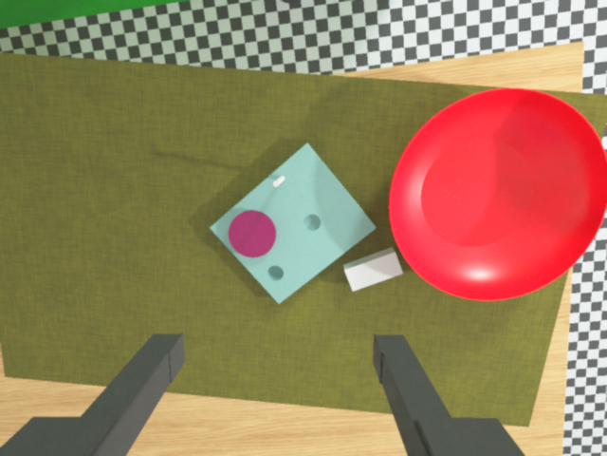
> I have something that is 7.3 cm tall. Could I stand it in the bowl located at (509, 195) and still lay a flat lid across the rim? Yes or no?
No
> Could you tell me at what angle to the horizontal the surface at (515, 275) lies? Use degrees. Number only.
53
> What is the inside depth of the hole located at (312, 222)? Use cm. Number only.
0.6
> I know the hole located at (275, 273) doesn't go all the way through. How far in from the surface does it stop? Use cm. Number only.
1.1
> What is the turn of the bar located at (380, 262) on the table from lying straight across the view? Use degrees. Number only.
22
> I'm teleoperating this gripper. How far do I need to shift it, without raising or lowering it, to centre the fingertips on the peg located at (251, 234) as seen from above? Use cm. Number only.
6.2
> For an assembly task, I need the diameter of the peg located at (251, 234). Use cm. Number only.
5.4
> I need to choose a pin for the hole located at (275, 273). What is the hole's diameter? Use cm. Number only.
1.9
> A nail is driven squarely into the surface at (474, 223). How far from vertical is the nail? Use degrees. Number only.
0
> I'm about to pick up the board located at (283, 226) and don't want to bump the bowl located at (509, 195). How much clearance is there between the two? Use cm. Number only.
2.4
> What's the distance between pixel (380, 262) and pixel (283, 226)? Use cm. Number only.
11.7
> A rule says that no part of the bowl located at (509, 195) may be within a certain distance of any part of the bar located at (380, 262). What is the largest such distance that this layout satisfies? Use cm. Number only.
1.6
